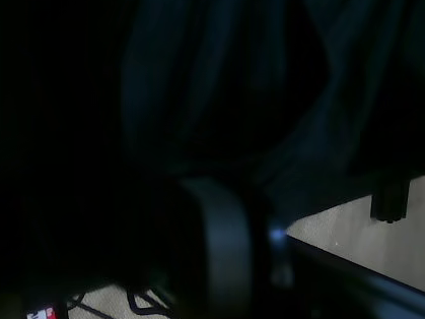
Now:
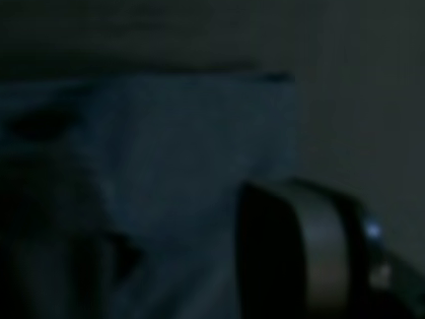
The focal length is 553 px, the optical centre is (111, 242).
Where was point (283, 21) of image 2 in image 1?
out of view
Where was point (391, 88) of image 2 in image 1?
out of view
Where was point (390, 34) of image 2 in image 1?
out of view
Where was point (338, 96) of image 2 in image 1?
out of view
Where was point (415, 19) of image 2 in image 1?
out of view
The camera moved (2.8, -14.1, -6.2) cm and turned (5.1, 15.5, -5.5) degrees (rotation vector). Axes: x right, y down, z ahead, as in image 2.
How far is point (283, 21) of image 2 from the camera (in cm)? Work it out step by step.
In image 1: out of view, so can't triangulate
Depth by eye ~ 26.7 cm
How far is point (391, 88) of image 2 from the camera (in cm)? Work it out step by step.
In image 1: out of view, so can't triangulate
Depth by eye ~ 36.9 cm
